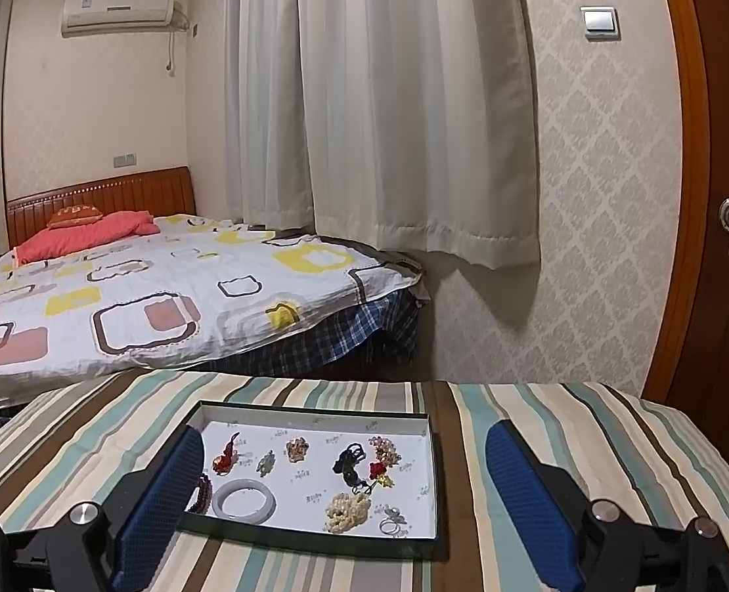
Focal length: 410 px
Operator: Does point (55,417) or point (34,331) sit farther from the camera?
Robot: point (34,331)
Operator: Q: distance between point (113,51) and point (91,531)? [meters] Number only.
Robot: 3.237
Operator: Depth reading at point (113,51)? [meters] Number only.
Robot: 2.083
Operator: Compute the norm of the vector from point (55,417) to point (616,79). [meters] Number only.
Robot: 1.290
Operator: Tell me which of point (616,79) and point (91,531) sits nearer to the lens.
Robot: point (91,531)
